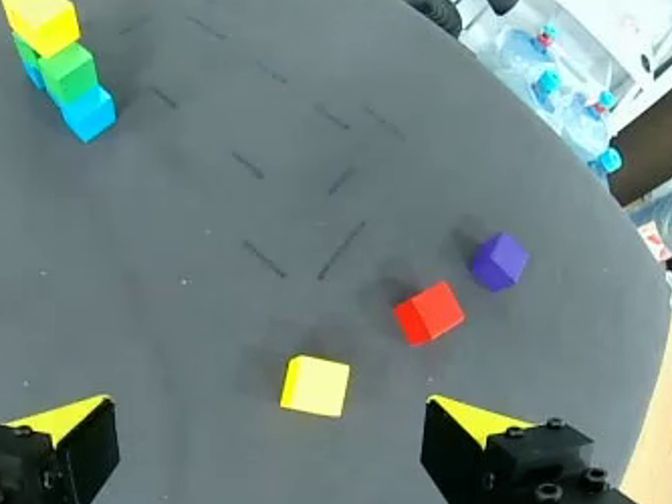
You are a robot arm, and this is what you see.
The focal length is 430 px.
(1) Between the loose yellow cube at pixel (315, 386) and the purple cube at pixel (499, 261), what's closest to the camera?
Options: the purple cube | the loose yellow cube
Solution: the loose yellow cube
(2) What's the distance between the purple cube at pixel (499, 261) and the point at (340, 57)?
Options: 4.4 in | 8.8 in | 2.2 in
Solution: 8.8 in
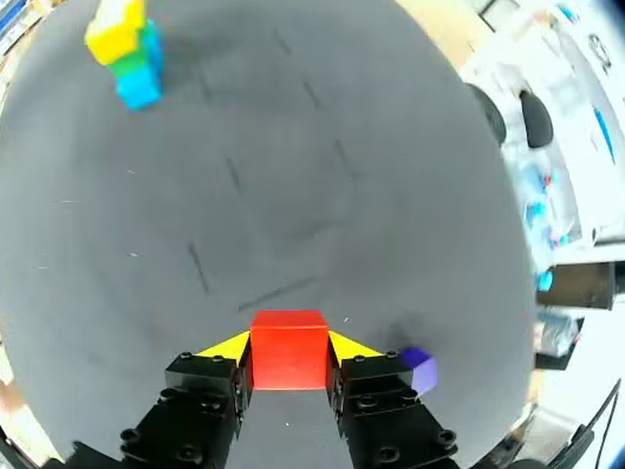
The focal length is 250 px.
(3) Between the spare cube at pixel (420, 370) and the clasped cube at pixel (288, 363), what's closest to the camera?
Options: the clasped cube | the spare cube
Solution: the clasped cube
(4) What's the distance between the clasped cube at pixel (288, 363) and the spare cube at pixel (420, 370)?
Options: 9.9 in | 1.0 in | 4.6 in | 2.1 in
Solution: 4.6 in
